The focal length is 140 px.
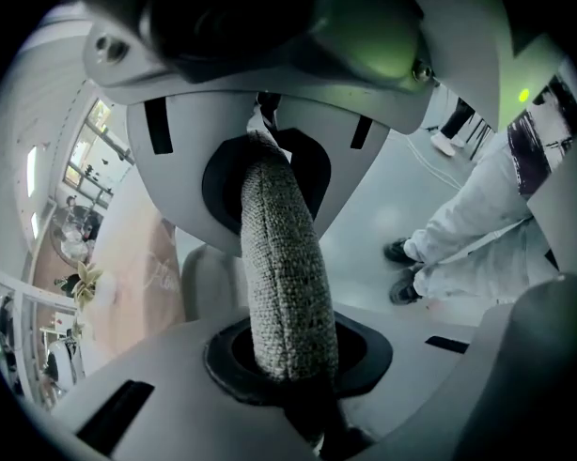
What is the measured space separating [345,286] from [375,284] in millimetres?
166

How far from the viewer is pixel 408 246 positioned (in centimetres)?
58.4

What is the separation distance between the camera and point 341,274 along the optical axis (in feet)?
2.410

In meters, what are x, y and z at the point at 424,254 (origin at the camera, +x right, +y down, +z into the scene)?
(0.632, 0.115, 0.502)

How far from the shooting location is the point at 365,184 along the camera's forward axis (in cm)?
89.8

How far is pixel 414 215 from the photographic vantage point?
2.417 ft

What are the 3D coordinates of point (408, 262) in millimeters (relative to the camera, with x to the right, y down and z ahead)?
(682, 184, 654)

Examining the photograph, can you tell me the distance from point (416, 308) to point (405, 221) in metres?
0.528

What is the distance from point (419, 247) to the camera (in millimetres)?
525

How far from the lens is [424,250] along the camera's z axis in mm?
502

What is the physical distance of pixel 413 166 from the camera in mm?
859

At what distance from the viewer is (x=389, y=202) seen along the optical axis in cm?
81.9

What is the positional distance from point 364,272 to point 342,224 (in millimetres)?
310

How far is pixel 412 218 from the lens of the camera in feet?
2.418

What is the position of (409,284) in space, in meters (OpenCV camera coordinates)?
(0.608, 0.278, 0.558)
